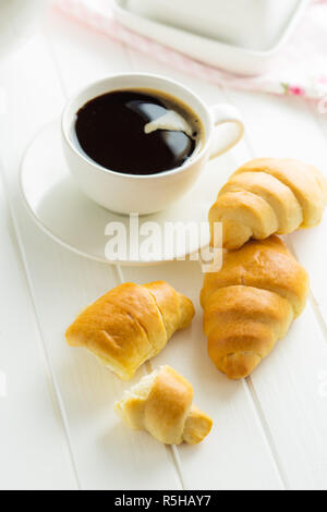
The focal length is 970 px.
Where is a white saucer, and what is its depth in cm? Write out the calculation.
Location: (93, 218)
Edge pixels: (21, 179), (204, 246)
Span in pixels = sqrt((204 - 21)^2 + (246 - 179)^2) = 195 px
Physical span: about 13.4 cm
Depth = focal length * physical span / span in pixels = 970 * 13.4 / 195 = 66.7 cm
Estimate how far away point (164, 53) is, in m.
0.814
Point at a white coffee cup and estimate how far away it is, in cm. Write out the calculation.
Location: (150, 184)
Edge pixels: (72, 171), (242, 121)
Span in pixels = sqrt((242 - 72)^2 + (171 - 121)^2) = 177 px
Physical span: about 11.7 cm
Depth = focal length * physical span / span in pixels = 970 * 11.7 / 177 = 64.1 cm
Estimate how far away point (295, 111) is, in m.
0.790
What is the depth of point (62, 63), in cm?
80.8
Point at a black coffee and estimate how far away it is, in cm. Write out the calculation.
Location: (129, 135)
Edge pixels: (74, 124), (197, 141)
Span in pixels = sqrt((197 - 74)^2 + (141 - 124)^2) = 124 px
Physical span: about 8.2 cm
Depth = focal length * physical span / span in pixels = 970 * 8.2 / 124 = 64.1 cm
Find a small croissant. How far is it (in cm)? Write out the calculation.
Location: (251, 304)
Edge pixels: (221, 370), (280, 240)
Span in pixels = sqrt((280 - 221)^2 + (370 - 240)^2) = 143 px
Physical span: about 8.9 cm
Depth = focal length * physical span / span in pixels = 970 * 8.9 / 143 = 60.4 cm
